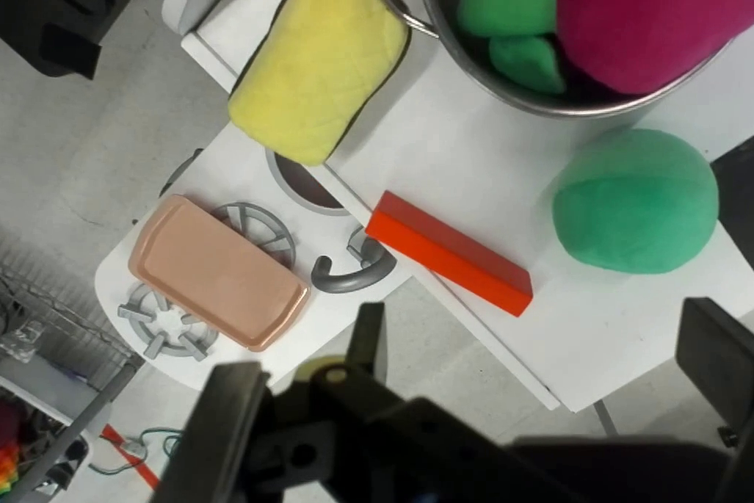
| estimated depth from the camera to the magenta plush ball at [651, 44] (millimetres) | 174 |
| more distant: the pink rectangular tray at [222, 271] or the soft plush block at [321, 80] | pink rectangular tray |
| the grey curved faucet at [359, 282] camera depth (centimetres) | 55.8 |
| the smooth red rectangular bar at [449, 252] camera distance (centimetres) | 26.2 |
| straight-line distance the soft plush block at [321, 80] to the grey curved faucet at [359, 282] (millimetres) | 360 |
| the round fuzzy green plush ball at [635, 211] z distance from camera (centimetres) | 21.6 |
